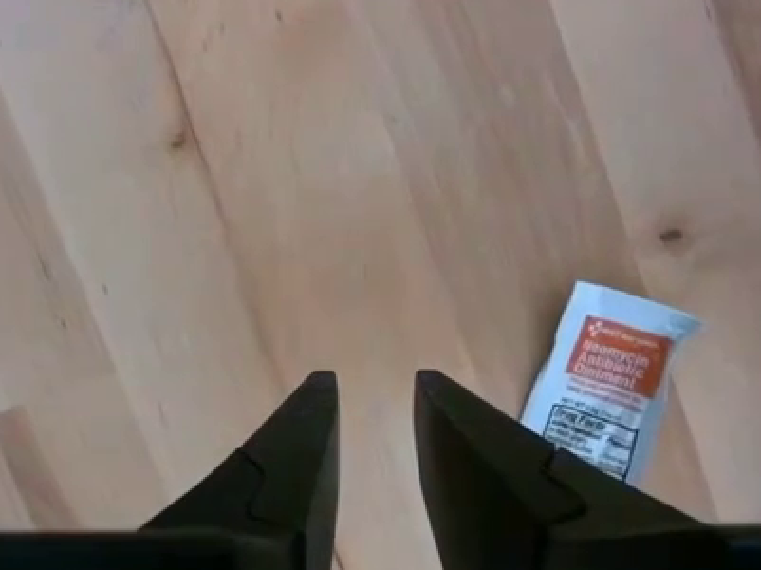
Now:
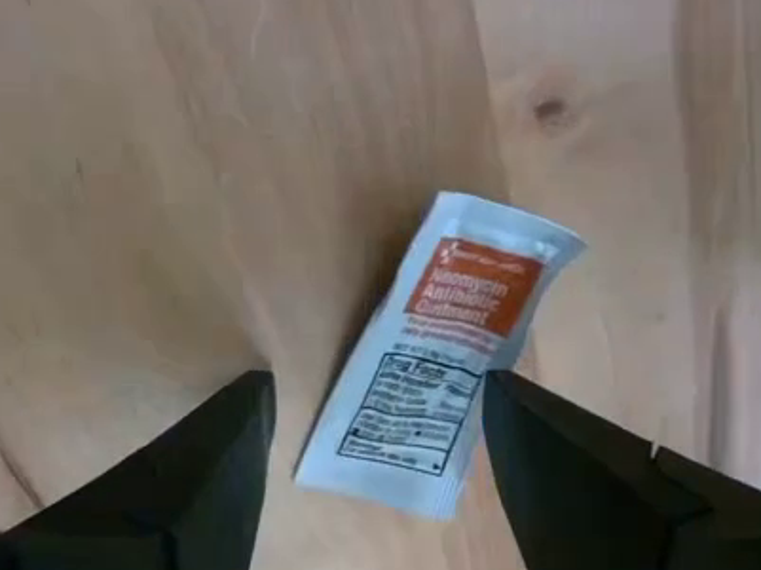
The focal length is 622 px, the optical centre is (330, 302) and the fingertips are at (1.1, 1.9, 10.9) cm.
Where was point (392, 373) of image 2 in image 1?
[562, 422]
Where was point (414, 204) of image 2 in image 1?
[567, 289]
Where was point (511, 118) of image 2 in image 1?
[642, 241]
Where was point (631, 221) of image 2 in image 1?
[758, 318]
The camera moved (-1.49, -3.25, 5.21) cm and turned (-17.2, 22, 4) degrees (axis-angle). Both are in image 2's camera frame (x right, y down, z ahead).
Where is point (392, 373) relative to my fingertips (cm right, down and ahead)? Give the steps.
In image 1: (562, 422)
Lens distortion: small
With the camera's turn undone = (562, 422) rotated by (17.2, -22, -4) degrees = (312, 223)
Parallax in y = 223 - 373 = -150 px
Pixels from centre = 223 - 302 = -79 px
Depth = (focal length · move down - pixels from centre · move ahead) / parallax = (622 · (-3.25) - (-79) · 5.21) / (-150) = (-2021.5 - (-411.59)) / (-150) = -1609.91 / (-150) = 10.7 cm
Right of the camera = (x - centre x) · depth / focal length = (392 - 330) · 10.7 / 622 = 1.1 cm
Down from the camera = (y - centre y) · depth / focal length = (373 - 302) · 10.7 / 622 = 1.2 cm
Offset = (right, down, depth) - fingertips = (1.1, 1.2, 10.7) - (1.1, 1.9, 10.9) = (0.0, -0.7, -0.2) cm
Would the fingertips close on that exact spot? yes
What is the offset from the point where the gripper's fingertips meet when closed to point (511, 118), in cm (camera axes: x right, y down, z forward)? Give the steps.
In image 1: (642, 241)
Lens distortion: small
With the camera's turn undone = (642, 241) rotated by (17.2, -22, -4) degrees = (381, 43)
Parallax in x = 381 - 511 = -130 px
Pixels from centre = 381 - 330 = 51 px
Depth = (focal length · move right - pixels from centre · move ahead) / parallax = (622 · (-1.49) - 51 · 5.21) / (-130) = (-926.78 - 265.71) / (-130) = -1192.49 / (-130) = 9.2 cm
Right of the camera = (x - centre x) · depth / focal length = (511 - 330) · 9.2 / 622 = 2.7 cm
Down from the camera = (y - centre y) · depth / focal length = (118 - 302) · 9.2 / 622 = -2.7 cm
Offset = (right, down, depth) - fingertips = (2.7, -2.7, 9.2) - (1.1, 1.9, 10.9) = (1.6, -4.6, -1.7) cm
Would the fingertips close on that exact spot? no
